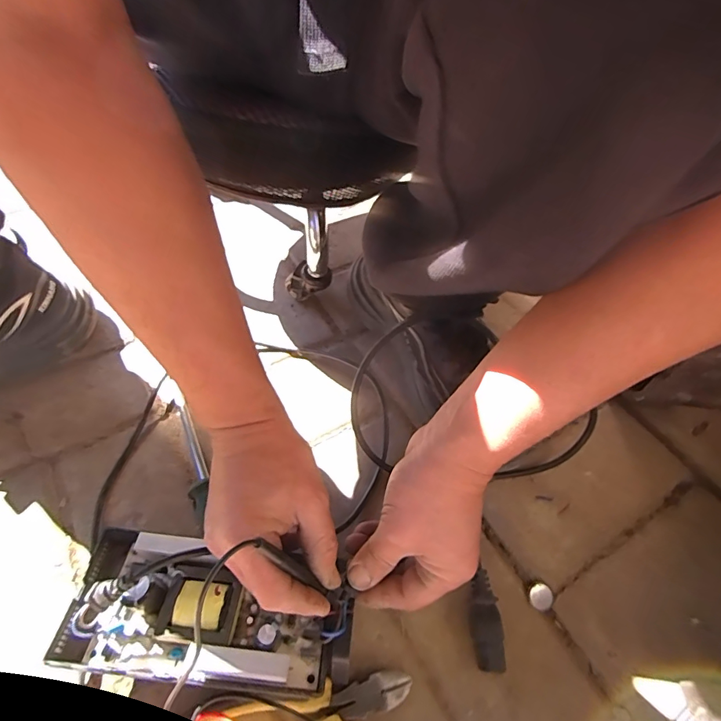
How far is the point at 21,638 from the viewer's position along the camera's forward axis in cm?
30.2

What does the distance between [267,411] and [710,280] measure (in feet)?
0.78

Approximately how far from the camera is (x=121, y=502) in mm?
361

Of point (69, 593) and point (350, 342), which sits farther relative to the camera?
point (350, 342)

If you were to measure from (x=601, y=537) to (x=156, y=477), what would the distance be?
0.38 meters

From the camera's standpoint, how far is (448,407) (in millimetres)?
277

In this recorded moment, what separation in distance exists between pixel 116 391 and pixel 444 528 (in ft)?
1.12

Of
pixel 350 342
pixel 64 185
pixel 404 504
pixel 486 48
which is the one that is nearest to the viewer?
pixel 486 48

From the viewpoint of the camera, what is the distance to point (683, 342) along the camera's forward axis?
0.21m

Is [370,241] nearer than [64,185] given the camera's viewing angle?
No

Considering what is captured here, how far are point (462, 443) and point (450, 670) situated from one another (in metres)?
0.18

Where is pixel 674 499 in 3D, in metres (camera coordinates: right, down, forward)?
(0.278, 0.123, 0.382)

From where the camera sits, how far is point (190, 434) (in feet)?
1.28

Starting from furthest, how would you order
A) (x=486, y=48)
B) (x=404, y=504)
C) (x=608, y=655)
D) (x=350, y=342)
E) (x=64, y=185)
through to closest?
(x=350, y=342) > (x=608, y=655) > (x=404, y=504) > (x=64, y=185) > (x=486, y=48)

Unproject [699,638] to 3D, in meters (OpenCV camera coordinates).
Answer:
(0.245, 0.201, 0.313)

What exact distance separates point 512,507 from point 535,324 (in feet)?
0.63

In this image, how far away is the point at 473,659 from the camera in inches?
12.08

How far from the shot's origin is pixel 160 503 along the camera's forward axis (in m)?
0.37

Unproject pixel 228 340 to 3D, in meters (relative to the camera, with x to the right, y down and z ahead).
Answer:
(-0.080, -0.012, 0.261)

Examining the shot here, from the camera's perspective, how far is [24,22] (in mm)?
173

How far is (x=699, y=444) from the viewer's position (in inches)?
16.50

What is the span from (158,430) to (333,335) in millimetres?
199

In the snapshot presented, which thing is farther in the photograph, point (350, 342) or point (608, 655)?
point (350, 342)
